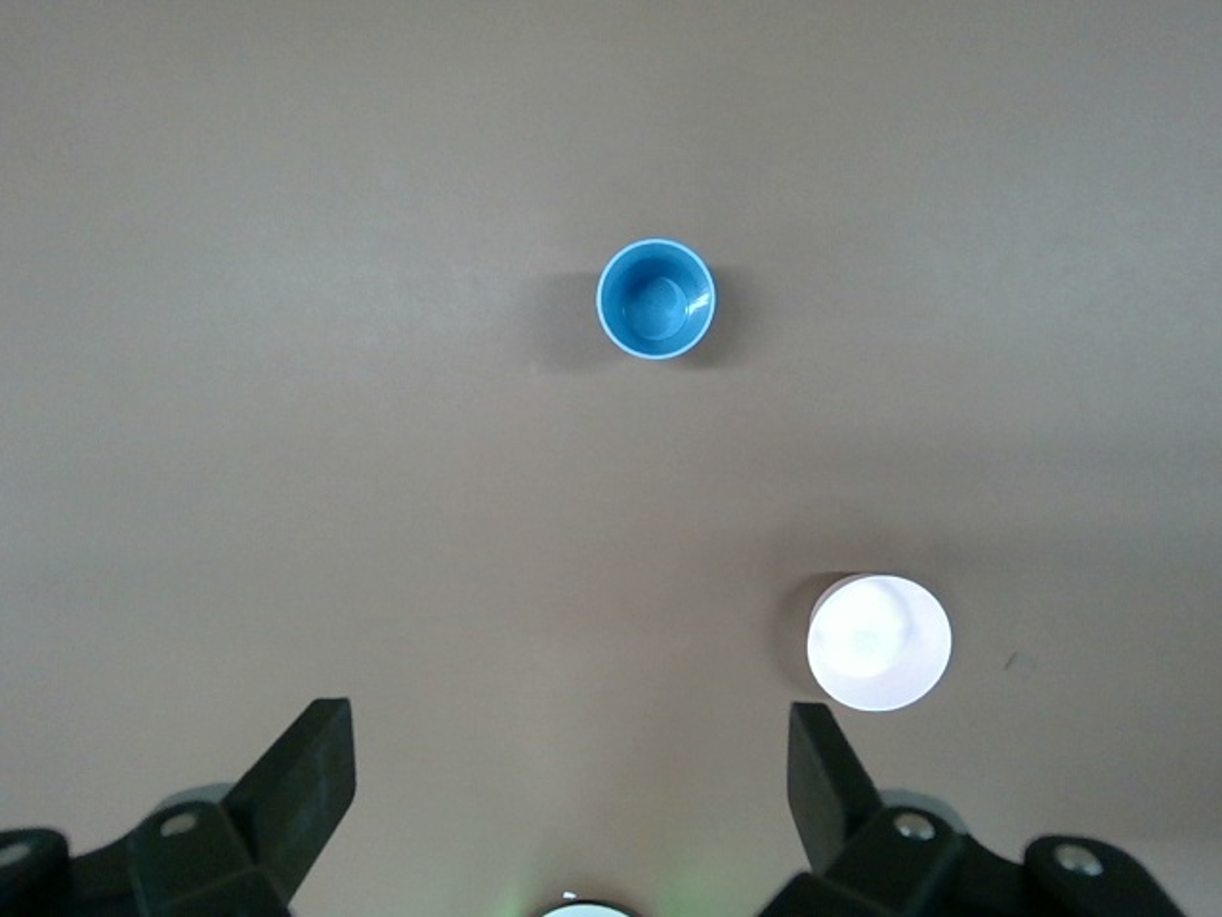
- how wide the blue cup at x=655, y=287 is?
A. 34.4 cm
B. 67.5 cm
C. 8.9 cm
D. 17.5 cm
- C. 8.9 cm
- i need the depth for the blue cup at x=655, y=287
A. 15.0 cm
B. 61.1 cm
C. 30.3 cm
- B. 61.1 cm
